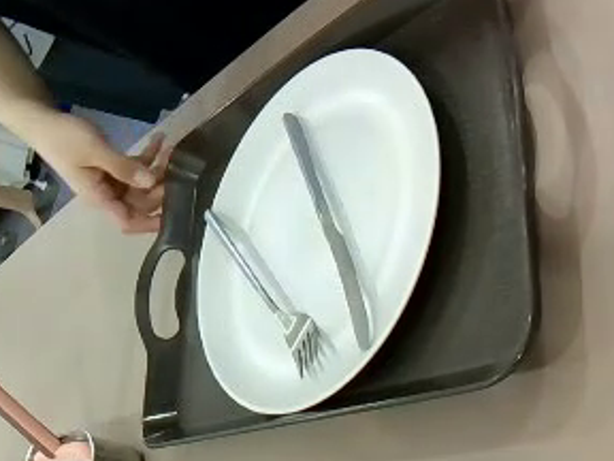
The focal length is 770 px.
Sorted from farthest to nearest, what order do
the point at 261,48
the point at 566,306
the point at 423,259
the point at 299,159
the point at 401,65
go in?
the point at 261,48 → the point at 299,159 → the point at 401,65 → the point at 423,259 → the point at 566,306

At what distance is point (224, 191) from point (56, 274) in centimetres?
46.3

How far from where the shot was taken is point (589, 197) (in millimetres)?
379

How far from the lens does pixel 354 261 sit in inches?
19.00

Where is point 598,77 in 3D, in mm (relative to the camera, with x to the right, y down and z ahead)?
(157, -85, 394)

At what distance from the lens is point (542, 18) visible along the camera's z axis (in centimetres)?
43.8

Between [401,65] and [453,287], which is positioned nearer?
[453,287]

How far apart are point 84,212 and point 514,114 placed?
69.6 cm

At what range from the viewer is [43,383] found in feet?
3.04

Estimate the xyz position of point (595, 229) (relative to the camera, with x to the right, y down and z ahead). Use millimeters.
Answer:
(144, -3, 370)

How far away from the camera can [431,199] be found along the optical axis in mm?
435

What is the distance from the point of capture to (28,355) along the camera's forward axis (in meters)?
1.01

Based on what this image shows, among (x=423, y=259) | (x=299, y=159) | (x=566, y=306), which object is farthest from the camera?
(x=299, y=159)

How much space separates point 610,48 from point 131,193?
0.47 metres

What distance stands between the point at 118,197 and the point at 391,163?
32.8 centimetres

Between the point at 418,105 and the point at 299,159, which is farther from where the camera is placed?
the point at 299,159

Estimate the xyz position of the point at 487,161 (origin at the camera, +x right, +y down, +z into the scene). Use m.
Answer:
(0.103, -0.041, 0.436)

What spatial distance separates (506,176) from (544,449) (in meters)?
0.15

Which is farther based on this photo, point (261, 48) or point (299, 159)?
point (261, 48)

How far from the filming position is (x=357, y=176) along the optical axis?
1.679ft

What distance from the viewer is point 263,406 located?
0.50 meters

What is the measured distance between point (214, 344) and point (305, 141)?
6.51 inches

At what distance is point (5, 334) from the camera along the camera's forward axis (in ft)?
3.71
